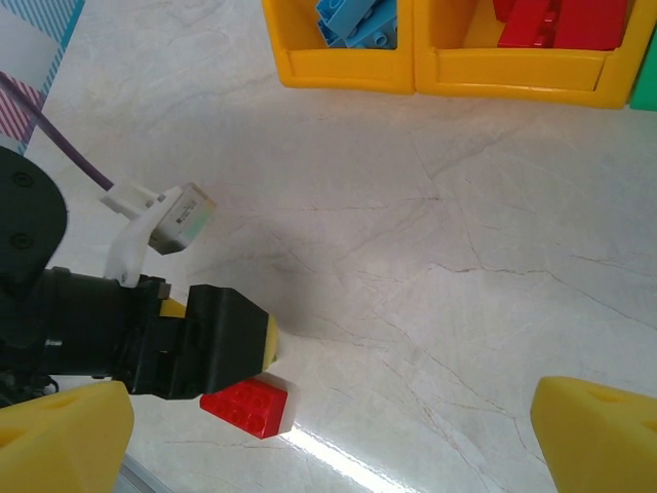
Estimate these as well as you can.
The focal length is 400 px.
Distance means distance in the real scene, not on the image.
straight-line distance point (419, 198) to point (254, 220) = 14.5 centimeters
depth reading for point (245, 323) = 23.8 centimeters
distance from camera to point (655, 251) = 21.4 centimeters
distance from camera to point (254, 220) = 35.3 centimeters
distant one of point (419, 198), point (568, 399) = Point (419, 198)
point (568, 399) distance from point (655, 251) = 18.8 centimeters
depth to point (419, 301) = 26.8 centimeters
